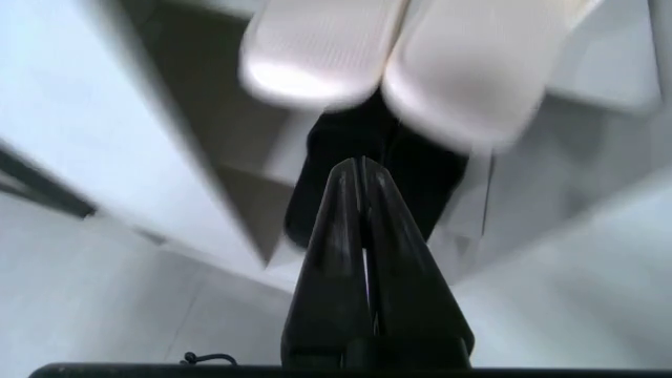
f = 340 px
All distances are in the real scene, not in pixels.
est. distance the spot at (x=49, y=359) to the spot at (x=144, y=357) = 18.8 cm.
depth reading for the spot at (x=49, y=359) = 67.1 cm.
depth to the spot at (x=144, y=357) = 66.7 cm.
